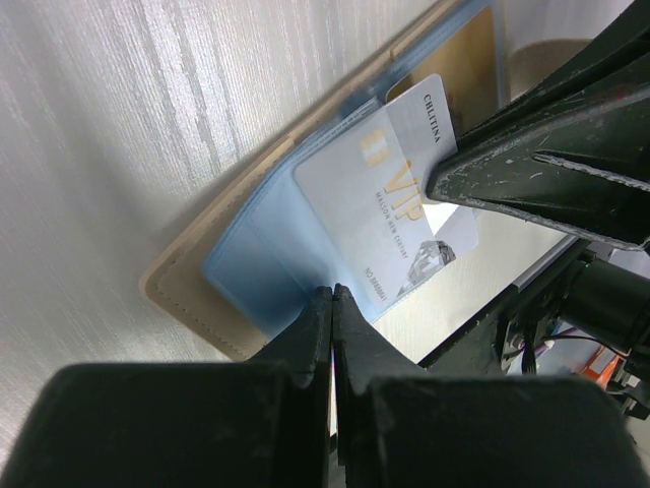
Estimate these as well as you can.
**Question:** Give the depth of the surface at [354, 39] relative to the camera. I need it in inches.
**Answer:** ~4.6in

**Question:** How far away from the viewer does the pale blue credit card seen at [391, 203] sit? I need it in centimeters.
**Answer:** ~14.3cm

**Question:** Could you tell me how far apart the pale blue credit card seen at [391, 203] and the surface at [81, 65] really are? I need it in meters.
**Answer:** ~0.099m

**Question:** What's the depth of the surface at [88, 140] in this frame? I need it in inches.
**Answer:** ~3.3in

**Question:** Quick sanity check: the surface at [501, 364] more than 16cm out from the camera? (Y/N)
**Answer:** Y

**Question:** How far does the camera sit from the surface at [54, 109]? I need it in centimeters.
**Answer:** ~7.9cm

